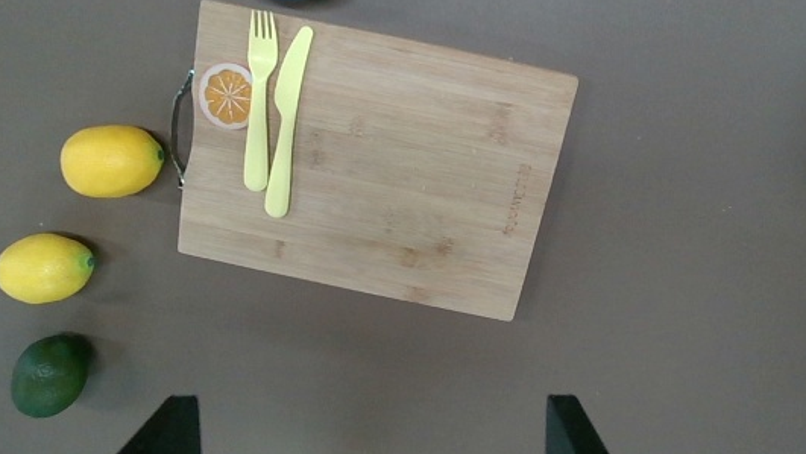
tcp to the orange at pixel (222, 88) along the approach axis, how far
About 36.1 cm along the axis.
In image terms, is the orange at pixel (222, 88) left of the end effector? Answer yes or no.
Yes.
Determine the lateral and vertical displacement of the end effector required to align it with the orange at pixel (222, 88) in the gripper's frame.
Shift 15.6 cm left and 11.6 cm up.
